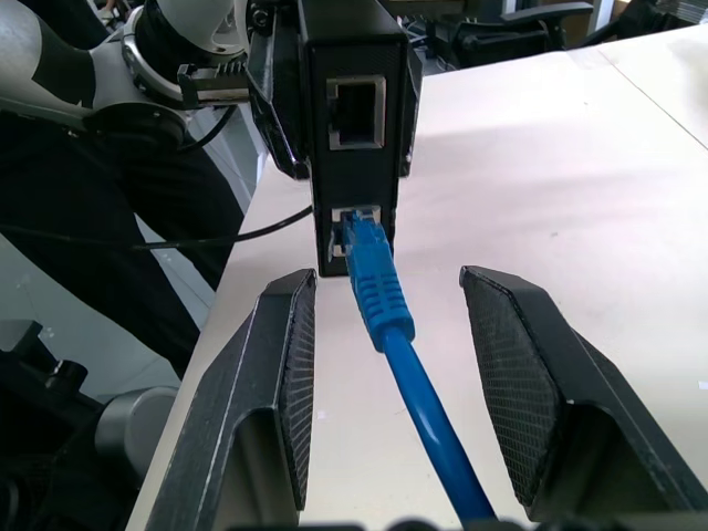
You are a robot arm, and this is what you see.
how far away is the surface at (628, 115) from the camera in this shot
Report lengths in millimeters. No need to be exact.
about 402 mm
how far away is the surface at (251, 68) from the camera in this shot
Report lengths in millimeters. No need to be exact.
about 128 mm
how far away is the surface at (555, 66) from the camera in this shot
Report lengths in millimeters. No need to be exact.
about 515 mm
